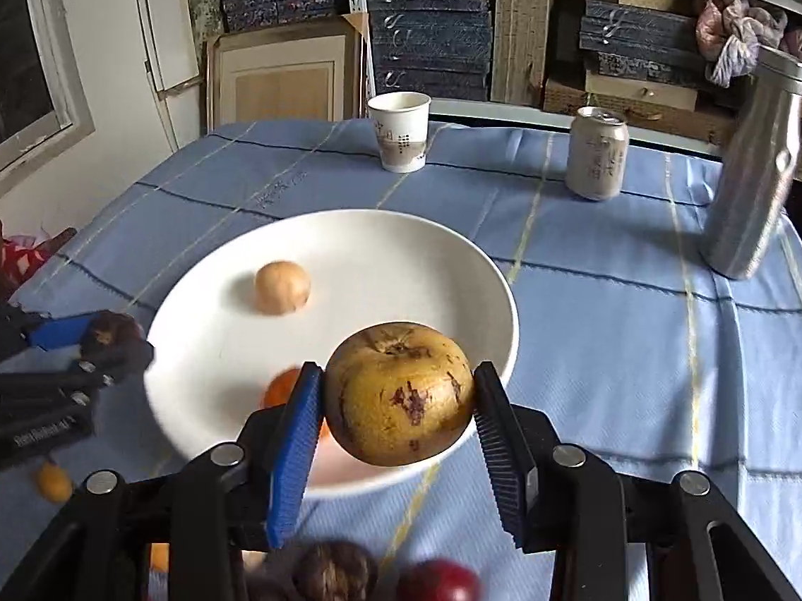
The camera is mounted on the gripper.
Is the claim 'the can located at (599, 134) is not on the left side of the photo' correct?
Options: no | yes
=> yes
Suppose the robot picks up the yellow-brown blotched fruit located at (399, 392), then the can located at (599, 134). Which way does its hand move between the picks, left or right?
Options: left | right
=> right
